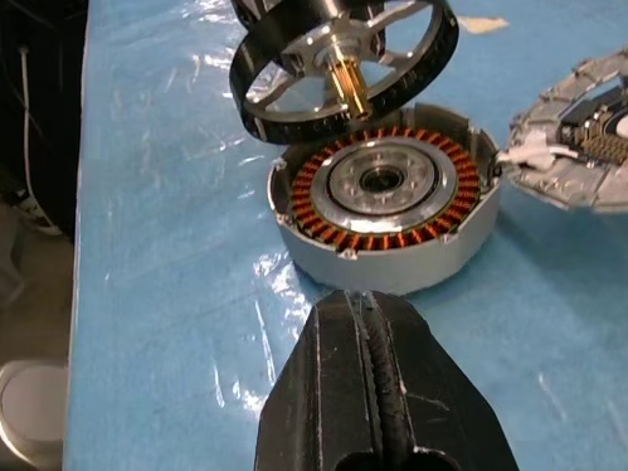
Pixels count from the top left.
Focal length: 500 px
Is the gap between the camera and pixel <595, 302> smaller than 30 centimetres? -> yes
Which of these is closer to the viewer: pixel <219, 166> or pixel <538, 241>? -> pixel <538, 241>
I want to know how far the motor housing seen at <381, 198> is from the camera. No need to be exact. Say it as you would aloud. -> twenty centimetres
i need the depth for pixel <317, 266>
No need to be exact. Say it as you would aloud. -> twenty centimetres
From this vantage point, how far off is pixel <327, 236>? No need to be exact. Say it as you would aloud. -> nineteen centimetres
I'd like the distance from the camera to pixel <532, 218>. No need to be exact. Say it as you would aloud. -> twenty-two centimetres
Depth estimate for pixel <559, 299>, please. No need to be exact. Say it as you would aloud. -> nineteen centimetres
